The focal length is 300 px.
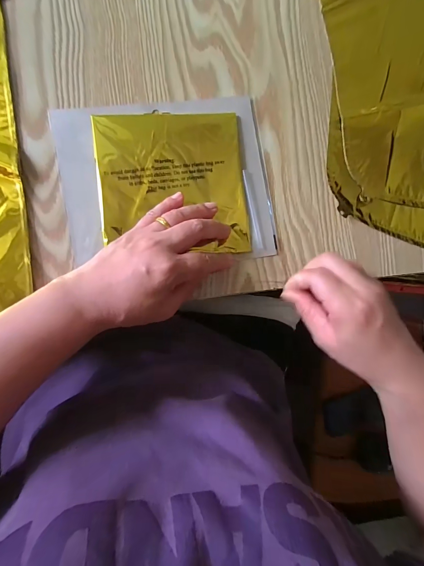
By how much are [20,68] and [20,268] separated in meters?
0.184

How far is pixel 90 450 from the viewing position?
0.736 ft

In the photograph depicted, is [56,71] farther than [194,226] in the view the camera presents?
Yes

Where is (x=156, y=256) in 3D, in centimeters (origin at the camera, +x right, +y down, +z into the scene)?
(-4.3, -2.0, 23.3)

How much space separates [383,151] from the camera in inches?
13.04

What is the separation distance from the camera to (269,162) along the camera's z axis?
1.026ft

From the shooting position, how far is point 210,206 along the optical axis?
29.2 centimetres

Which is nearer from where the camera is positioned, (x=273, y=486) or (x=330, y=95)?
(x=273, y=486)

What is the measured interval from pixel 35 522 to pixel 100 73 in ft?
1.163

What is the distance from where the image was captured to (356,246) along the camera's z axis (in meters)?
0.326

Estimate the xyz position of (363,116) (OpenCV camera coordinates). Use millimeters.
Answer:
(165, -181, 329)

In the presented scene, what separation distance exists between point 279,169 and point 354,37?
0.182 m

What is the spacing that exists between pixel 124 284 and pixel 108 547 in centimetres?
15.5

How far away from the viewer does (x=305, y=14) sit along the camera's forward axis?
32.7 centimetres

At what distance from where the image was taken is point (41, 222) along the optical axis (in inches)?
10.84

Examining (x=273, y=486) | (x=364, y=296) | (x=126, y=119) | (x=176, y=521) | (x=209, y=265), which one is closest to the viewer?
(x=176, y=521)

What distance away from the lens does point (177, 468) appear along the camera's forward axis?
207 millimetres

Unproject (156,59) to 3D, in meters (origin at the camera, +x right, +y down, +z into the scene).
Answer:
(-0.055, -0.222, 0.299)

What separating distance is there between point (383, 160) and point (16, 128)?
369 mm

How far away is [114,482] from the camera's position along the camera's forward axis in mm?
191

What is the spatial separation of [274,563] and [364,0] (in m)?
0.518

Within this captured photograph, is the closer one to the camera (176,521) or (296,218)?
(176,521)

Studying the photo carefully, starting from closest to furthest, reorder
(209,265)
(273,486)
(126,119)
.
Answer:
(273,486) < (209,265) < (126,119)
